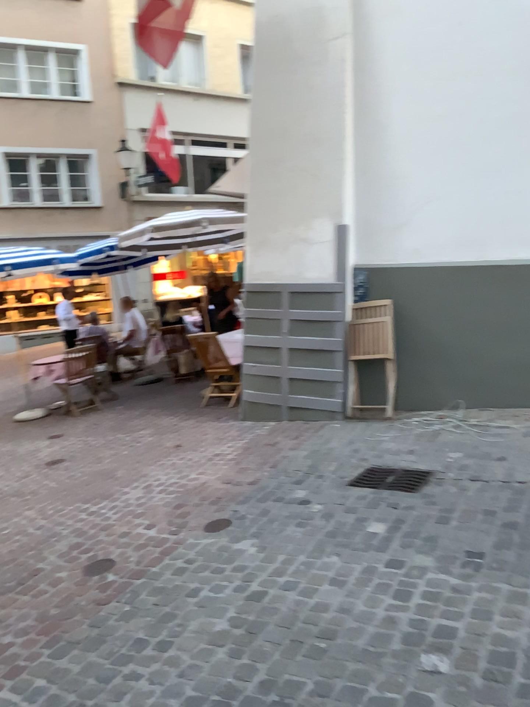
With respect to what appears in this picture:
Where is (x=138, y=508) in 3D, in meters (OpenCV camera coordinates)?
(-0.85, 1.10, 3.98)

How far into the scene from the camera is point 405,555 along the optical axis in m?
2.81

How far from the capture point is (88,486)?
4602 mm

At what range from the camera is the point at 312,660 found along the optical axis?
7.15 ft

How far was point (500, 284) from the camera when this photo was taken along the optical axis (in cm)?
477

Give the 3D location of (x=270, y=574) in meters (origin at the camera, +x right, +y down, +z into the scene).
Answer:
(0.03, 1.10, 2.83)

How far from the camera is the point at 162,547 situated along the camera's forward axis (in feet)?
10.9

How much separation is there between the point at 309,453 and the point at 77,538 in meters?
1.80

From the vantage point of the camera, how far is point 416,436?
4578mm

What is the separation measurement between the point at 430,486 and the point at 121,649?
202 cm

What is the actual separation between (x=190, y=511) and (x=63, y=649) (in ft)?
4.48

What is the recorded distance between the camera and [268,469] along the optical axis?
4.34m

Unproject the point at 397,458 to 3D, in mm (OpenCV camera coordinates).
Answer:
(948, 799, 4180)

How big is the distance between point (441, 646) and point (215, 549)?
1.40 meters

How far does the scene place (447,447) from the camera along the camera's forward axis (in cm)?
423

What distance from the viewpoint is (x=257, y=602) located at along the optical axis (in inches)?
103

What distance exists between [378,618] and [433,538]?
706 millimetres
